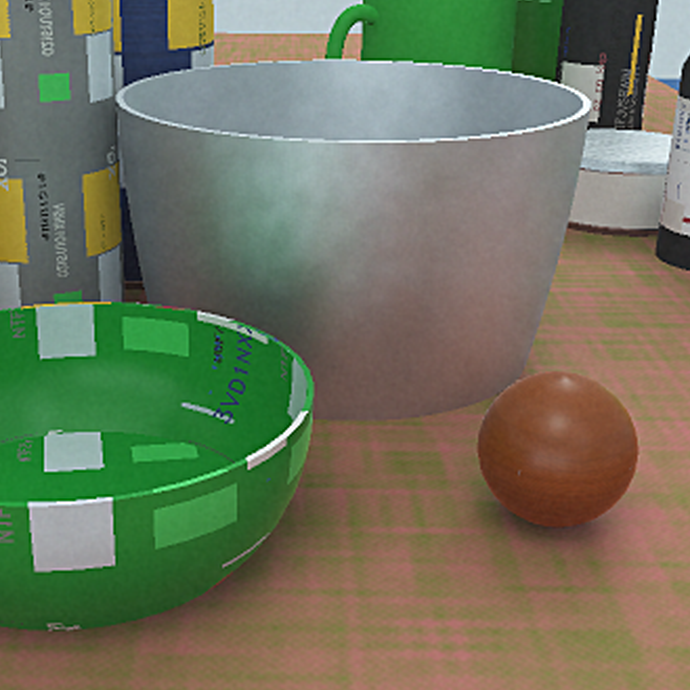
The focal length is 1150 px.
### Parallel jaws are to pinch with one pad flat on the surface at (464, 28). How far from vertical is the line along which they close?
~90 deg

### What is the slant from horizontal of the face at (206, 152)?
~88 deg

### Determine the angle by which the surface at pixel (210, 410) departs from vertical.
~26 deg

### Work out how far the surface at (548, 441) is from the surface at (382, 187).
~9 cm

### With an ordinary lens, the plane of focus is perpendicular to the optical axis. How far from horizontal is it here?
~68 deg

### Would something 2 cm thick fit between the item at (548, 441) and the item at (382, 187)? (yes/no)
Yes

